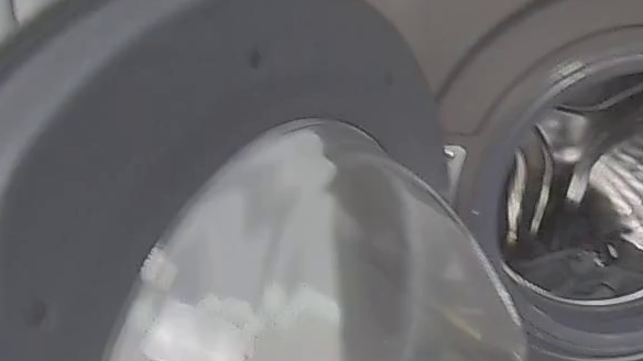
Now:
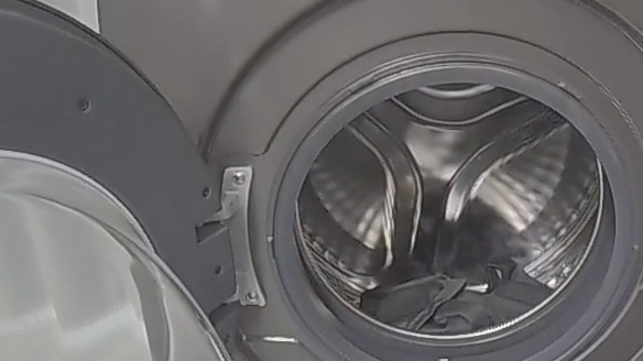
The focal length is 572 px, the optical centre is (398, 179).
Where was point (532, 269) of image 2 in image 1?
[640, 244]
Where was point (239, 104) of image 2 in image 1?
[458, 86]
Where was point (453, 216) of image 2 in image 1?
[575, 196]
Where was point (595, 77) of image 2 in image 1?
out of view
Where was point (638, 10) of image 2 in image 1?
out of view
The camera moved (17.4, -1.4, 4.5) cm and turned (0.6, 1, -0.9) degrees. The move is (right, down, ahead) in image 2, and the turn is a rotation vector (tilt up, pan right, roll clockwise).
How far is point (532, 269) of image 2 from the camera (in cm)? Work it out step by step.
In image 1: (640, 244)
Lens distortion: too large to triangulate
Depth ≈ 81.4 cm
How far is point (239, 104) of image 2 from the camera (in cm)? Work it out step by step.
In image 1: (458, 86)
Lens distortion: small
With the camera's turn undone = (458, 86) rotated by (-0.6, -1, 0.9) degrees = (449, 93)
Parallax in x = 449 − 239 = 210 px
Pixels from centre = 449 − 398 = 51 px
Depth = (focal length × move right − pixels from centre × move ahead) ÷ parallax = (572 × 17.4 − 51 × 4.5) ÷ 210 = (9952.8 − 229.5) ÷ 210 = 9723.3 ÷ 210 = 46.3 cm
